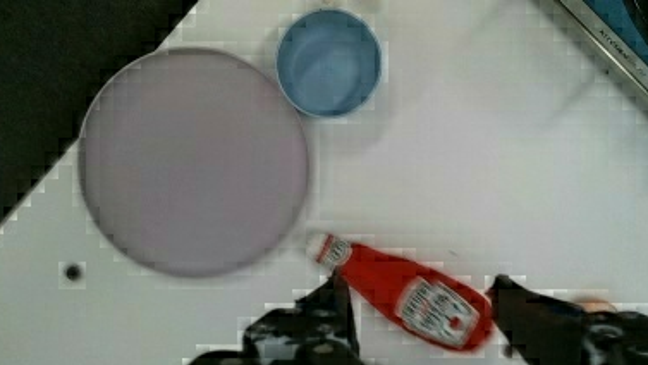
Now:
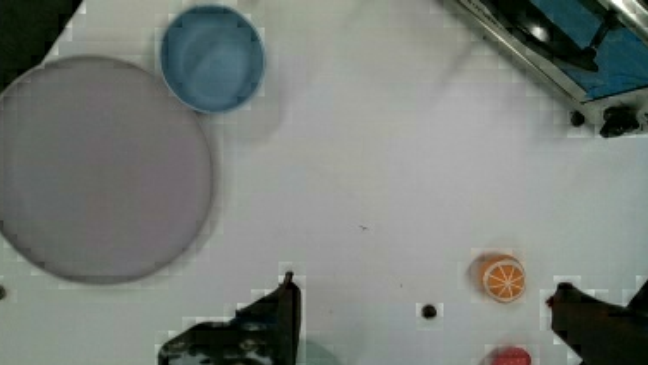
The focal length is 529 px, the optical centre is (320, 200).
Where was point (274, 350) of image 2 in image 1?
on the gripper
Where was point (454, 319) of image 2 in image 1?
hidden
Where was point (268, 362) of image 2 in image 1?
on the gripper
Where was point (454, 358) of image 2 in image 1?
hidden
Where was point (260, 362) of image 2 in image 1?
on the gripper
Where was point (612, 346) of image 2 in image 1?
on the gripper
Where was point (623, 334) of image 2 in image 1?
on the gripper
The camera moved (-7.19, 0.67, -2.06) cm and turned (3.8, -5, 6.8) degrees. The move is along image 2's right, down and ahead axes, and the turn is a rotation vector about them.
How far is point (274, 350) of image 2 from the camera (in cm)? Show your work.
Match in image 1: it moves with the camera, so can't triangulate
Estimated depth ≈ 11.3 cm
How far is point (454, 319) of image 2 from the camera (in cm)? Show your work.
Match in image 1: hidden, so can't triangulate
Estimated depth ≈ 59.9 cm
